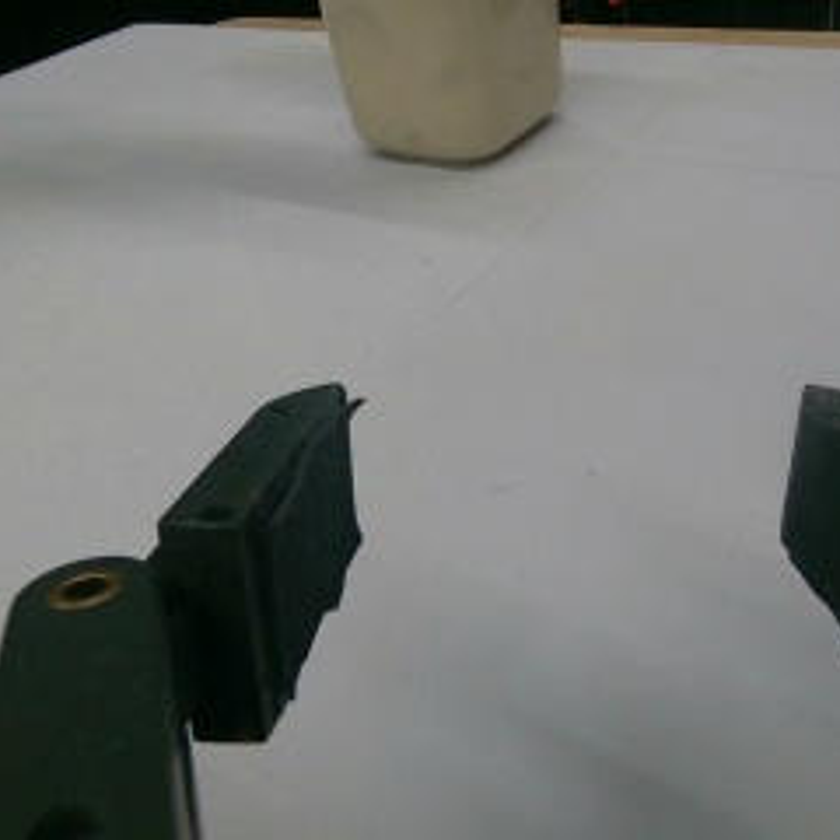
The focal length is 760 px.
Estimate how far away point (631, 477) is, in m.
0.178
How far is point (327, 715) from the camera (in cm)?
14.2
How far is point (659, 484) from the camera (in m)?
0.175
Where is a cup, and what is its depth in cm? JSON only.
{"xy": [446, 68], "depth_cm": 29.3}
